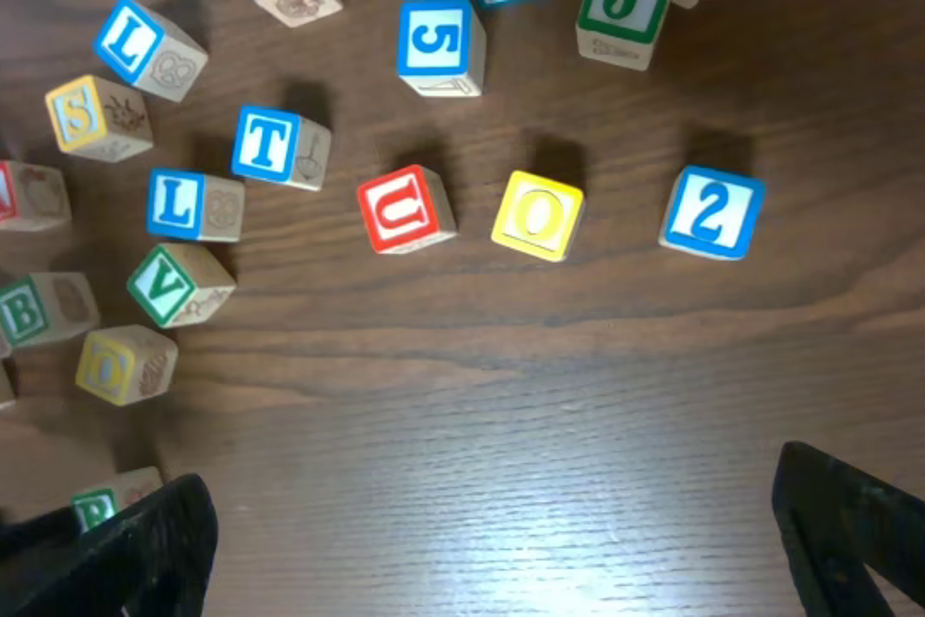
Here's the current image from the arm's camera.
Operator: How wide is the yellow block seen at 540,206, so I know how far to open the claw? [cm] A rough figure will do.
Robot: approx. 3 cm
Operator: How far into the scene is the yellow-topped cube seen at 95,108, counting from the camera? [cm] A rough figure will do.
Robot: approx. 26 cm
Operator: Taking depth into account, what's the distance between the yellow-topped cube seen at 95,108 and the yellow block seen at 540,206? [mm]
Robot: approx. 219 mm
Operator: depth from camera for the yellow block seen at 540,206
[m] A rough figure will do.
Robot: approx. 0.22 m
